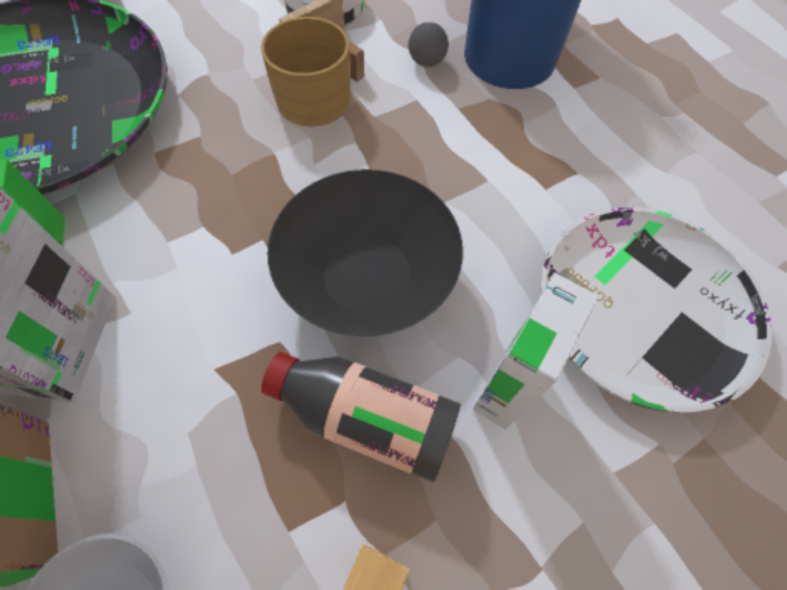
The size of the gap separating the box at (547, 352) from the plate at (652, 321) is 13 millimetres.
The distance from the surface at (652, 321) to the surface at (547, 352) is 177 millimetres.
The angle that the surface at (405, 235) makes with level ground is 44°.
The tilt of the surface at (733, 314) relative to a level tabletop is 25°.
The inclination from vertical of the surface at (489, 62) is 2°.
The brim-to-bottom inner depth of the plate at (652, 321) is 17 millimetres.
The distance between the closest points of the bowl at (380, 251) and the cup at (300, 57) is 95 millimetres.
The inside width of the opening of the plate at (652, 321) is 160 millimetres.
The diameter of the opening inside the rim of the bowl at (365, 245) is 137 millimetres.
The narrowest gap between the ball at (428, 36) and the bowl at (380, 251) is 167 millimetres.
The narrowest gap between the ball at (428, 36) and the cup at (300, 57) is 67 millimetres.
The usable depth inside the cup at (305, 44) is 56 millimetres.
